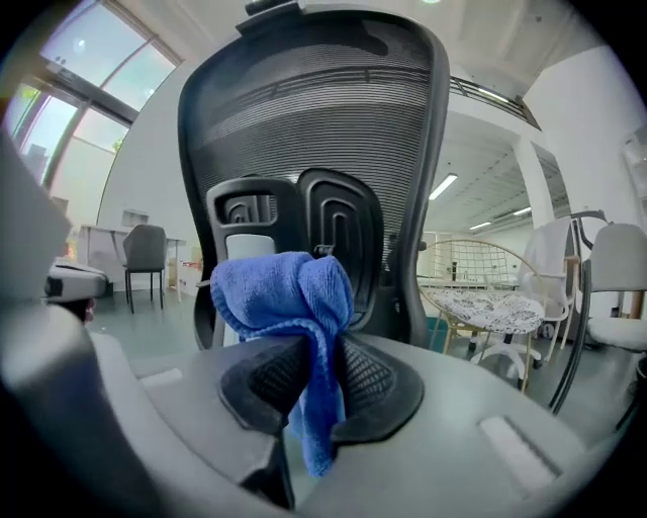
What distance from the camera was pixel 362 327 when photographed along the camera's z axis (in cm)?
23.1

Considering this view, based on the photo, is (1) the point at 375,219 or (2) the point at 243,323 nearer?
(2) the point at 243,323

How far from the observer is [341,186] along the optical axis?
0.667 ft

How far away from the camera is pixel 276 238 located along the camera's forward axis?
0.145 m

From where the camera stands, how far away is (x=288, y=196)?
0.432 ft

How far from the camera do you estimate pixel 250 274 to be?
9.3cm

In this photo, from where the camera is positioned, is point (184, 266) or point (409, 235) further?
point (184, 266)

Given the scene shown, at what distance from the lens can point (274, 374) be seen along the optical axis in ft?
0.206

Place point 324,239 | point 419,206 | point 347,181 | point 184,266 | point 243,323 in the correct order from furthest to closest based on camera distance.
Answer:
point 184,266 > point 324,239 > point 347,181 > point 419,206 > point 243,323

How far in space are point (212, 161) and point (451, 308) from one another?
23.98 inches

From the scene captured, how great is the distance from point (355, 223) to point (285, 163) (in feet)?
0.451

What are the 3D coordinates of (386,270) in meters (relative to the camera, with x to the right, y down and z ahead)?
(0.094, 0.023, 0.230)

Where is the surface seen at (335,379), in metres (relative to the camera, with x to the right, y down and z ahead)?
(0.006, 0.087, 0.090)

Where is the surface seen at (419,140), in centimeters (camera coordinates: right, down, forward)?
(11.7, -14.7, 14.8)

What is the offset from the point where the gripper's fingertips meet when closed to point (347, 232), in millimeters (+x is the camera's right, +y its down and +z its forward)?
(38, -89, 118)

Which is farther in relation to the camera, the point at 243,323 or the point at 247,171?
the point at 247,171

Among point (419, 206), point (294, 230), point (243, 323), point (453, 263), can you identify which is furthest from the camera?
point (453, 263)

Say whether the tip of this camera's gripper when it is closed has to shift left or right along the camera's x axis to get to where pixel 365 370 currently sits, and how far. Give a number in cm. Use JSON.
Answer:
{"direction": "right", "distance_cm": 2.7}

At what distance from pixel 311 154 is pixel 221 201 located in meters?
0.136

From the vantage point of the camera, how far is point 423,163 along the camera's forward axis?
0.153 metres

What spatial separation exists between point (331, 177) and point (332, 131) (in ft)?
0.219

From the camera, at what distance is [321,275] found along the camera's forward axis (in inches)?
3.38

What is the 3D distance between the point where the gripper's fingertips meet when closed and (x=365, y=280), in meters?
0.154

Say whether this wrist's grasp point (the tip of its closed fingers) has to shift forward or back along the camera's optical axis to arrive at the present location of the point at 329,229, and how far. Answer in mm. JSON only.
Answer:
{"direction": "forward", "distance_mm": 119}

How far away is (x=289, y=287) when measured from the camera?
0.286 ft

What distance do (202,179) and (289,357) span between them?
326 mm

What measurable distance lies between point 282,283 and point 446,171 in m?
3.900
